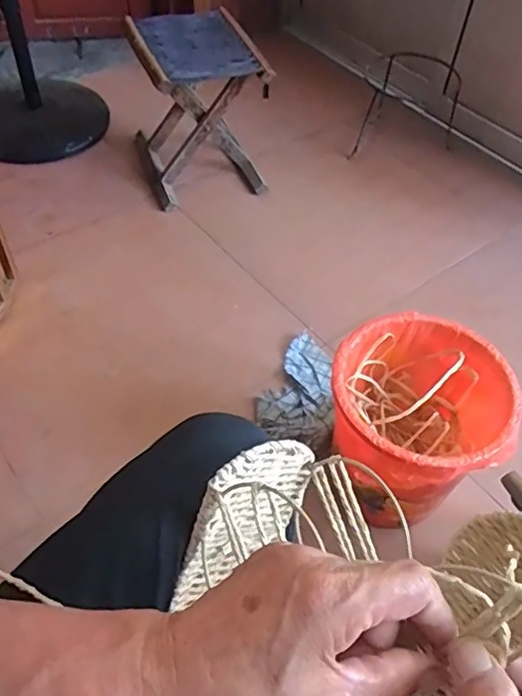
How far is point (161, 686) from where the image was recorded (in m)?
0.260

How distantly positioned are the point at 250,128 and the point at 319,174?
0.219 meters

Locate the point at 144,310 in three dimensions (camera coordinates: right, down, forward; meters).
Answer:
(-0.240, -0.077, 1.213)

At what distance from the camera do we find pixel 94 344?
3.786ft

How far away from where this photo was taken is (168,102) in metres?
1.462

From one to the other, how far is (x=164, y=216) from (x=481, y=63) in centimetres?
91.0

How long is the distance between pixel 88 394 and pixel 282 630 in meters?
0.875

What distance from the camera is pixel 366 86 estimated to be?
157.6 centimetres

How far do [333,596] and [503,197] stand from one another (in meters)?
1.450

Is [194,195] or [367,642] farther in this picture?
[194,195]

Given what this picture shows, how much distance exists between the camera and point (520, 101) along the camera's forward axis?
1480 mm

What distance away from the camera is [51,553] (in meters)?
0.450

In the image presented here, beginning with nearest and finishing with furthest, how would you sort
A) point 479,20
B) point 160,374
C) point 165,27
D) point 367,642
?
point 367,642
point 160,374
point 165,27
point 479,20

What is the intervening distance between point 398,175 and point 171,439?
1.246 m

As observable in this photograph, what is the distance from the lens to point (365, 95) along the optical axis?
1.575 meters

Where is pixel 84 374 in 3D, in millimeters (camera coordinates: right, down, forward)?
(-330, 51, 1101)

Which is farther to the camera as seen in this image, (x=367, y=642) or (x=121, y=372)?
(x=121, y=372)

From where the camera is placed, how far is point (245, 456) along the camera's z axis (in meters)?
0.422

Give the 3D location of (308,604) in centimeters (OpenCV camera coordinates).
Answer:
(2.1, 11.3, 25.7)

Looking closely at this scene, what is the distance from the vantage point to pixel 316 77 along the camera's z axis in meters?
1.631

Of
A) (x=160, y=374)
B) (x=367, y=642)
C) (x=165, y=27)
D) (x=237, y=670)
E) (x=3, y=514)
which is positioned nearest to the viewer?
(x=237, y=670)

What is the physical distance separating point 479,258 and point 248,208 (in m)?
0.555

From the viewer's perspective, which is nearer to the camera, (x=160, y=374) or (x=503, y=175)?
(x=160, y=374)
